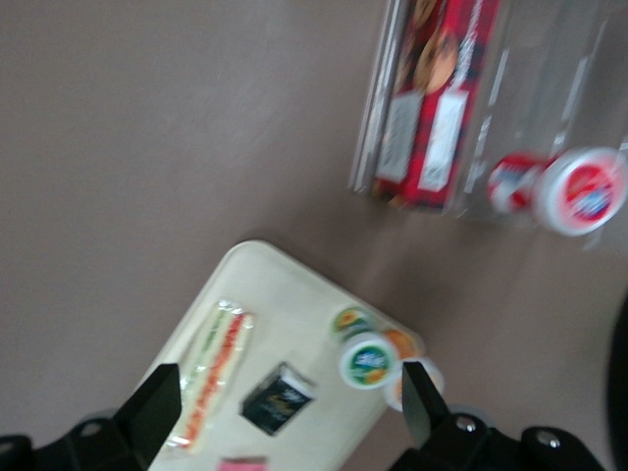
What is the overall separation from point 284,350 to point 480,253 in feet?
0.847

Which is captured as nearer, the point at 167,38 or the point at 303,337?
the point at 167,38

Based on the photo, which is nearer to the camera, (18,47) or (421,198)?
(421,198)

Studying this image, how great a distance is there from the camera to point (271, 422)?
0.432 meters

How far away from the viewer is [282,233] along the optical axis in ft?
1.353

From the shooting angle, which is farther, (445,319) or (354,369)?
(445,319)

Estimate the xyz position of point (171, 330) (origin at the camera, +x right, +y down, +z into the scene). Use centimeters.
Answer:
(-16.6, 10.6, 42.4)

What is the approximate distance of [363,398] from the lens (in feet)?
1.548

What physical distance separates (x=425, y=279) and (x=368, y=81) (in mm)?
229

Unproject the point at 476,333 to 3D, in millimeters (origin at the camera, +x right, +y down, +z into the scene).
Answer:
(198, 122, 471)

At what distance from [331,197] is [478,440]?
13.13 inches

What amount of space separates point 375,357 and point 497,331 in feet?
0.668

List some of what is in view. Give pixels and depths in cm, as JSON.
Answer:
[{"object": "red biscuit box", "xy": [433, 109], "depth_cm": 28.9}, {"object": "tray", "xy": [266, 294], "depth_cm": 42.5}, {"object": "sandwich", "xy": [211, 367], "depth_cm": 42.7}]

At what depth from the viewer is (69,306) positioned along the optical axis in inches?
15.95

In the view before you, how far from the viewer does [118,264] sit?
0.400 m

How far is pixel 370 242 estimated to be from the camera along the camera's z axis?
0.426 metres

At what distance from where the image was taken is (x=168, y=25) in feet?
1.157

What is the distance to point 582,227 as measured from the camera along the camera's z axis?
0.261 m
